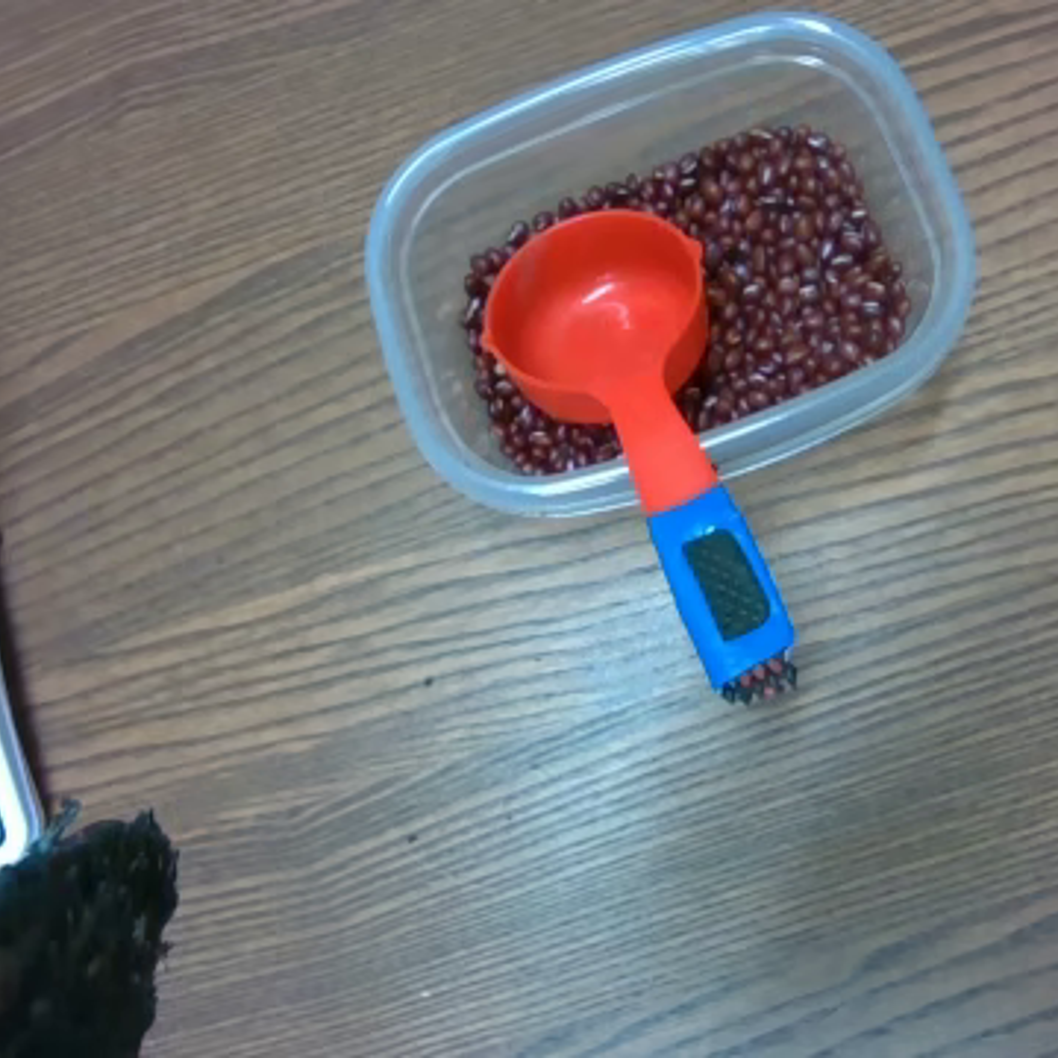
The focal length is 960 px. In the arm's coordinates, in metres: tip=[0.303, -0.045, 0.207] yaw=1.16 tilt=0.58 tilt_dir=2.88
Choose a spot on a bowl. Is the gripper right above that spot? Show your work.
Bowl: pixel (765, 69)
Spot straight below the gripper: (711, 729)
Gap right in the picture ~ 0.018 m
Gap up in the picture ~ 0.189 m
Picture right, in the arm's axes = (cos(yaw), sin(yaw)) = (cos(1.16), sin(1.16)) = (0.399, 0.917)
Picture up, in the arm's axes = (-sin(yaw), cos(yaw)) = (-0.917, 0.399)
Move = gap right * picture right + gap up * picture up = 0.018 * (0.399, 0.917) + 0.189 * (-0.917, 0.399) = (-0.166, 0.092) m
New position = tip + move = (0.303, -0.045) + (-0.166, 0.092) = (0.137, 0.047) m
Distance to move = sqrt((-0.166)**2 + 0.092**2) = 0.190 m
Lined up (within 0.02 m)? 0.190 >= 0.02, so no
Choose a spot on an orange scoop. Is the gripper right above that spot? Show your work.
Orange scoop: pixel (598, 295)
Spot straight below the gripper: (711, 729)
Gap right in the picture ~ -0.034 m
Gap up in the picture ~ 0.135 m
Picture right, in the arm's axes = (cos(yaw), sin(yaw)) = (cos(1.16), sin(1.16)) = (0.399, 0.917)
Picture up, in the arm's axes = (-sin(yaw), cos(yaw)) = (-0.917, 0.399)
Move = gap right * picture right + gap up * picture up = -0.034 * (0.399, 0.917) + 0.135 * (-0.917, 0.399) = (-0.137, 0.023) m
New position = tip + move = (0.303, -0.045) + (-0.137, 0.023) = (0.166, -0.022) m
Distance to move = sqrt((-0.137)**2 + 0.023**2) = 0.139 m
Lined up (within 0.02 m)? 0.139 >= 0.02, so no
